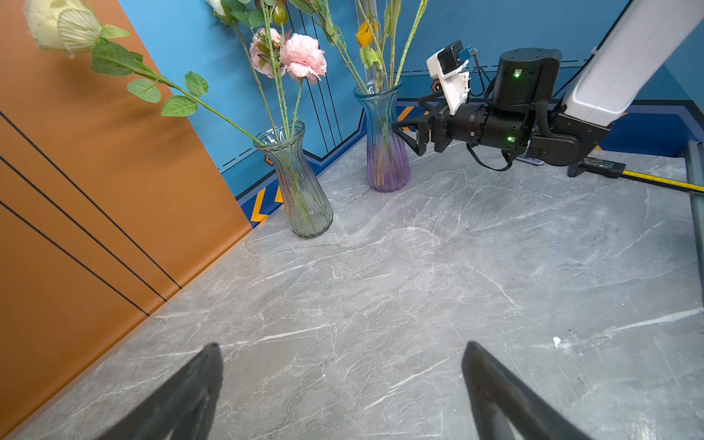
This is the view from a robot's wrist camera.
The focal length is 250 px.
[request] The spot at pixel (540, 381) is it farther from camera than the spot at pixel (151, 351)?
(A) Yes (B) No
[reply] (B)
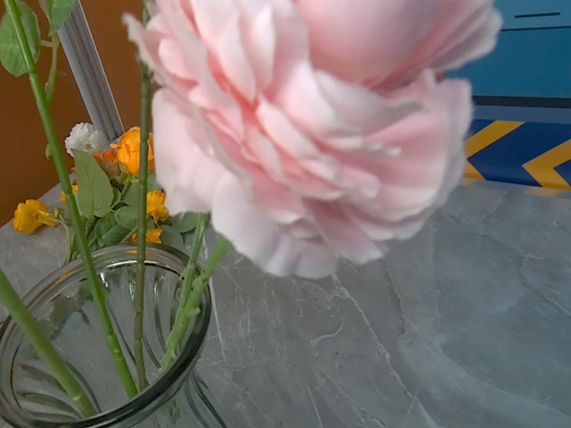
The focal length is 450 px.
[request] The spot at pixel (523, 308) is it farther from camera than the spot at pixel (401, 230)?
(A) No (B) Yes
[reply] (B)
